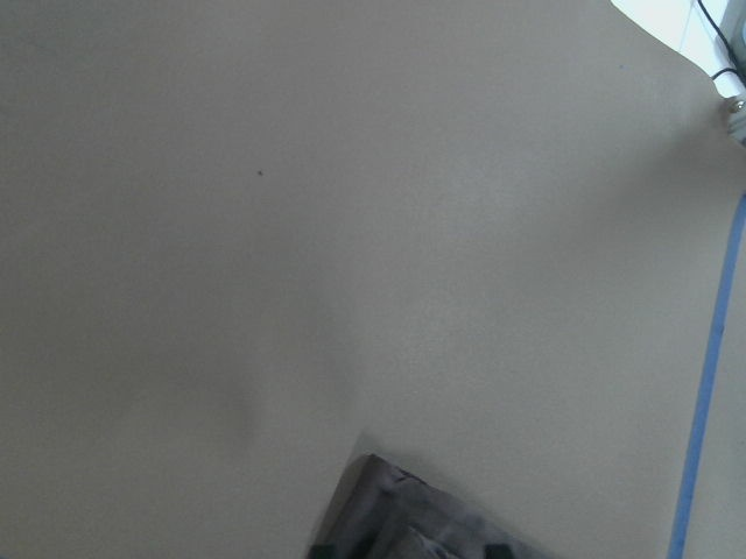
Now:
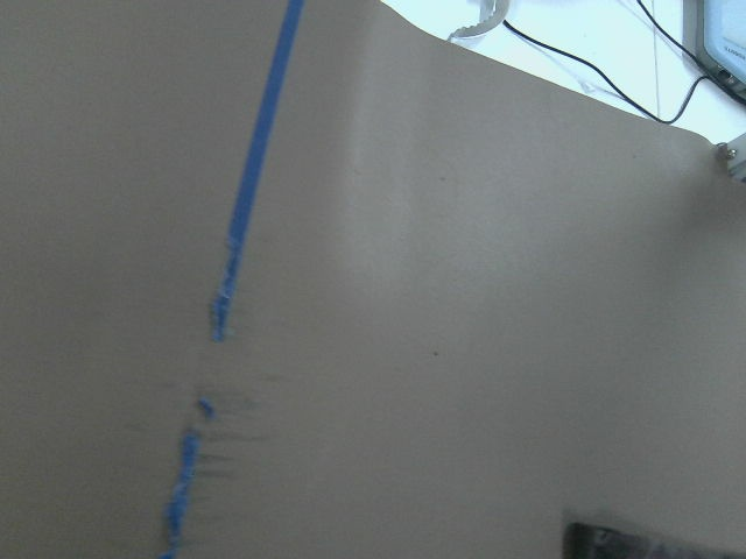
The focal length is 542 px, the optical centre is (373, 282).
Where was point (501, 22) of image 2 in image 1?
out of view
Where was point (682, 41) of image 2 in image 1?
[720, 24]
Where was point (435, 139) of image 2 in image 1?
out of view
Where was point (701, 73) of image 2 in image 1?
[730, 65]
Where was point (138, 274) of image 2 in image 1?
out of view
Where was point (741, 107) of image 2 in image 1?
out of view
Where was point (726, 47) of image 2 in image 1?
out of view
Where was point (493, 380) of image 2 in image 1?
[326, 232]
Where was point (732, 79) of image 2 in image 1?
out of view
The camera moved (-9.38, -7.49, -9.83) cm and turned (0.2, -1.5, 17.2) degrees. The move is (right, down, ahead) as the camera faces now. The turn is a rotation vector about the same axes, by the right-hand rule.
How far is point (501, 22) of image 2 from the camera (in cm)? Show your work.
In image 1: out of view, so can't triangulate
Depth ~ 55.7 cm
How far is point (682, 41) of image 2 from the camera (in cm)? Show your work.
In image 1: (720, 24)
Lens distortion: small
Without the rotation = (720, 24) rotated by (-0.2, 1.5, -17.2) degrees = (646, -72)
Disparity in y = -72 - 41 = -113 px
Pixels from centre = -72 - 282 = -354 px
Depth = (focal length * move down - pixels from centre * move ahead) / disparity = (542 * (-7.49) - (-354) * (-9.83)) / (-113) = (-4059.58 - 3479.82) / (-113) = -7539.4 / (-113) = 66.7 cm
